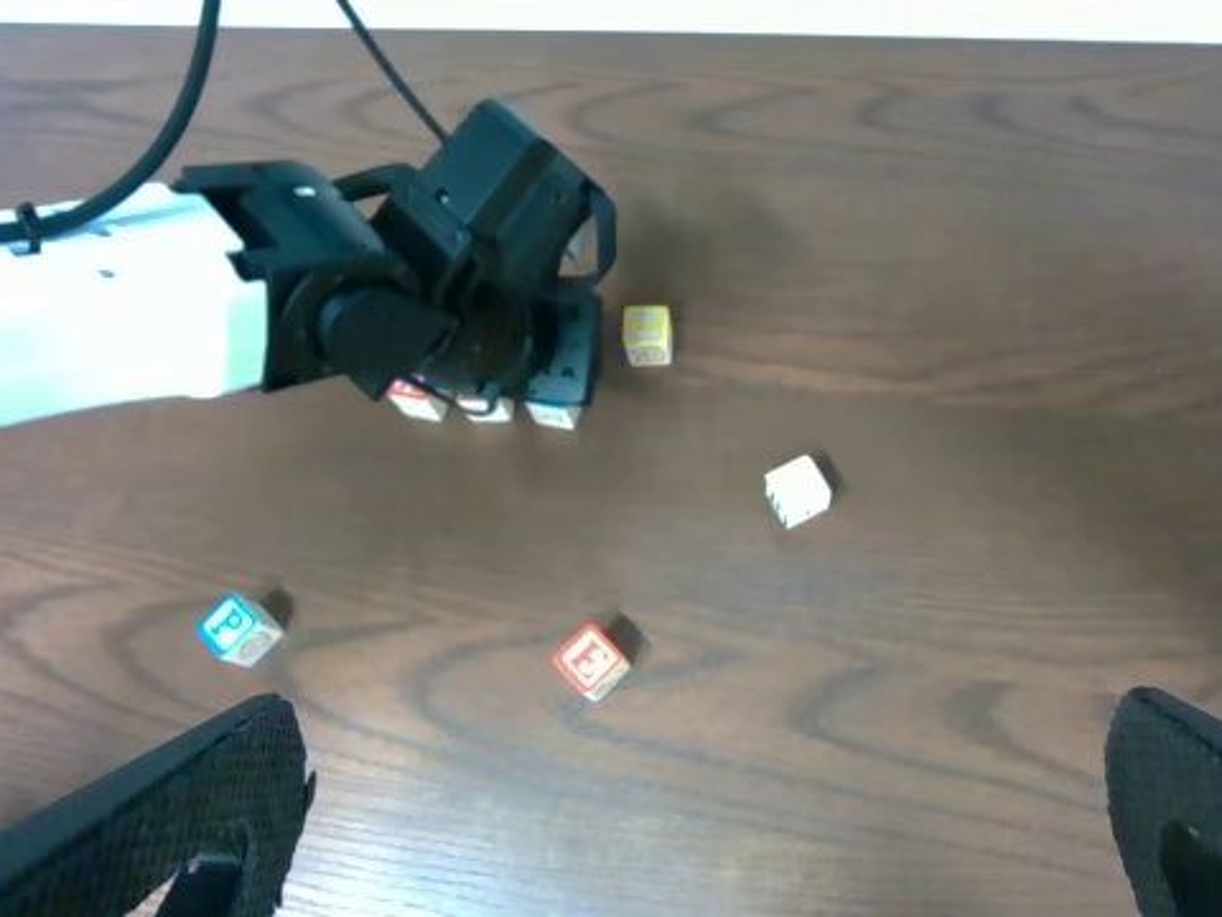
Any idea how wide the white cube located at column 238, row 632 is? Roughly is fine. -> 0.04 meters
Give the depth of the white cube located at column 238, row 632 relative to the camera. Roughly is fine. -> 0.50 meters
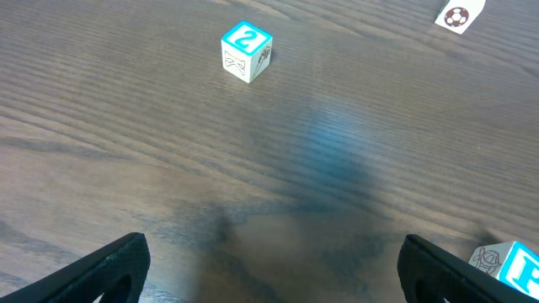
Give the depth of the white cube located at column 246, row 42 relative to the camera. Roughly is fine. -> 0.21 meters
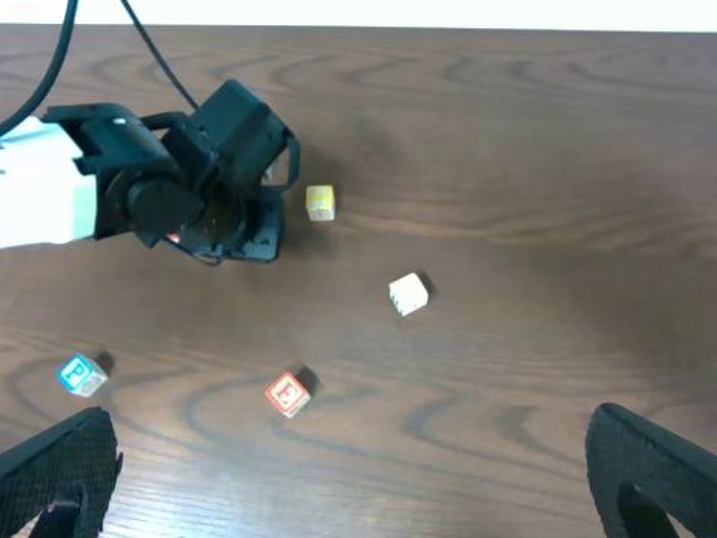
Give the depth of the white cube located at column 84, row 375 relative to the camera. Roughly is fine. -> 0.50 meters
